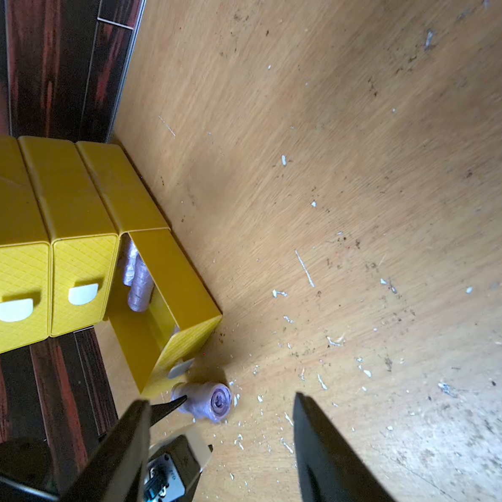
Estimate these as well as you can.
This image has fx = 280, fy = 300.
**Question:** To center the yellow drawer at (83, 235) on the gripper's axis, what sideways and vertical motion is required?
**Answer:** left: 15.1 centimeters, then down: 4.0 centimeters

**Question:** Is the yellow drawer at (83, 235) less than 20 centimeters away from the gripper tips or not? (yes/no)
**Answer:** no

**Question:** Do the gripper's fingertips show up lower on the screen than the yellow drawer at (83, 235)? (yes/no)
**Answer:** yes

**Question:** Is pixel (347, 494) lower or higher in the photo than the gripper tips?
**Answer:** lower

